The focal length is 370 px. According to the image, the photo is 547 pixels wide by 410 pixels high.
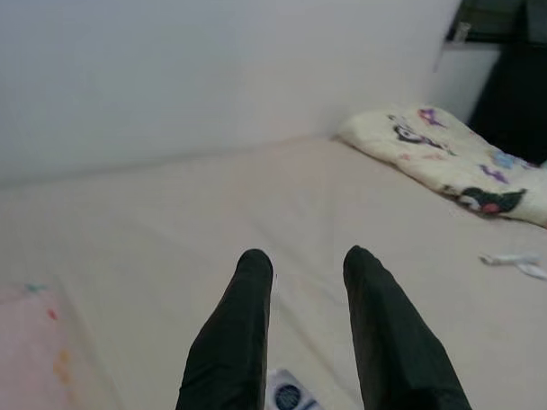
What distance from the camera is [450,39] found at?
1.35 meters

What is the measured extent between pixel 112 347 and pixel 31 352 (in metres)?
0.12

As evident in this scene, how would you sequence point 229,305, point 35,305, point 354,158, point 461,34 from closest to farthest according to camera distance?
point 229,305
point 35,305
point 354,158
point 461,34

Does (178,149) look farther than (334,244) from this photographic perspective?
Yes

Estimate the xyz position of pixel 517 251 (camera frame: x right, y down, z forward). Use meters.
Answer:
(0.588, 0.112, 0.864)

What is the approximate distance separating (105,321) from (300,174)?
1.933 feet

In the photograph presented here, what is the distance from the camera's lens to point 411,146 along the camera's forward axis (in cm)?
113.6

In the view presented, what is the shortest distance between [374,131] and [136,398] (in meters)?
0.98

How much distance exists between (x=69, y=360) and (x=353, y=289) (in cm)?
45.0

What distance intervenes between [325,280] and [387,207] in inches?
13.33

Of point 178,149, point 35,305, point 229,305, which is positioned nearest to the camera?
point 229,305

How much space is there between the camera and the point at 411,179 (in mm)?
1058

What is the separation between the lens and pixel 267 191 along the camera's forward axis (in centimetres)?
87.7

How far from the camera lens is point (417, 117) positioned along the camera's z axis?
1364 millimetres

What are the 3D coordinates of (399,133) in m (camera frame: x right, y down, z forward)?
(0.421, -0.239, 1.205)

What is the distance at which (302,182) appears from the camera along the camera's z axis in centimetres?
93.6

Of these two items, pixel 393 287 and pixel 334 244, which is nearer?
pixel 393 287

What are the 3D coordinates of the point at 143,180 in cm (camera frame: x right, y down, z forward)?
(-29.4, -5.6, 82.8)

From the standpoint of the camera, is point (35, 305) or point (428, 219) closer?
point (35, 305)

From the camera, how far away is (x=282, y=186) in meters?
0.90

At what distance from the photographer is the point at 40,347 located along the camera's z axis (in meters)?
0.41

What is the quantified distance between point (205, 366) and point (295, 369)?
1.620ft

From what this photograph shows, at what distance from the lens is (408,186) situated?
1.02 meters
